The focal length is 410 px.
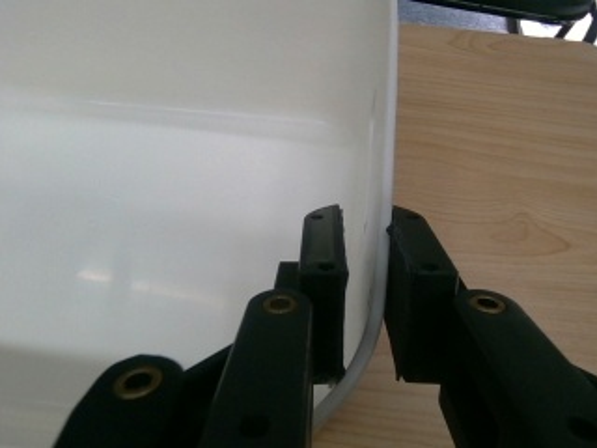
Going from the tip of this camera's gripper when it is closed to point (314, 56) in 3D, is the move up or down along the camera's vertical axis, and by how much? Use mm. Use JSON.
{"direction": "up", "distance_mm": 95}

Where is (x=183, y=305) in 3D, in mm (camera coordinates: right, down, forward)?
(-51, 36, 183)

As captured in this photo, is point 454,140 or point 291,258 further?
point 454,140

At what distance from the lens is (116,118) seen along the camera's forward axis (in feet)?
0.826

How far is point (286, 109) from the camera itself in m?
0.239

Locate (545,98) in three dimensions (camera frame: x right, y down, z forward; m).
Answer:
(0.166, -0.084, 0.261)

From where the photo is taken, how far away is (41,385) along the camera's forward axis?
0.545 ft

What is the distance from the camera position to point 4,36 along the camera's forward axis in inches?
9.41

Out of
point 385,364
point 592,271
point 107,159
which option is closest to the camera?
point 385,364

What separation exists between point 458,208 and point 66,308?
0.196 metres

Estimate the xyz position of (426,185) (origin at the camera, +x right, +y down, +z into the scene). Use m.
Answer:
(0.071, -0.021, 0.222)

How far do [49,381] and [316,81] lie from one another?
0.188 m

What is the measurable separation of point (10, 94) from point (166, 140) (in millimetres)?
110

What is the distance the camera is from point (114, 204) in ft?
0.709

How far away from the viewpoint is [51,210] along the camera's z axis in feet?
0.707

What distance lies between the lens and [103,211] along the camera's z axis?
0.702 feet

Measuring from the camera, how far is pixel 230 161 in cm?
22.9

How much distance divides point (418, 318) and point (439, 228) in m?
0.142

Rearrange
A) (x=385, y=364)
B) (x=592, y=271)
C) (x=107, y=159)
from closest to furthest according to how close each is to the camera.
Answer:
(x=385, y=364), (x=592, y=271), (x=107, y=159)

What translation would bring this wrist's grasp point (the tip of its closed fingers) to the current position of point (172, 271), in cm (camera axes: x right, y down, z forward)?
(-7.4, 1.6, 8.1)

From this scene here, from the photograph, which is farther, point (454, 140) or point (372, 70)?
point (454, 140)

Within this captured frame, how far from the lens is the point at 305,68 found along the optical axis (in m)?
0.219

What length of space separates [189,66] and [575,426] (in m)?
0.237

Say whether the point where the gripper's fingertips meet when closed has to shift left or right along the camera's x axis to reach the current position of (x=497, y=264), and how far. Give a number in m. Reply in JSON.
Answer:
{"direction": "right", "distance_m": 0.082}

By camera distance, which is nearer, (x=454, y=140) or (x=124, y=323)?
(x=124, y=323)

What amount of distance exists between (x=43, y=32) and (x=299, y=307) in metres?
0.249

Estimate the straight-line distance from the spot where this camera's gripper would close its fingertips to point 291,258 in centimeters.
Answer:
8.5
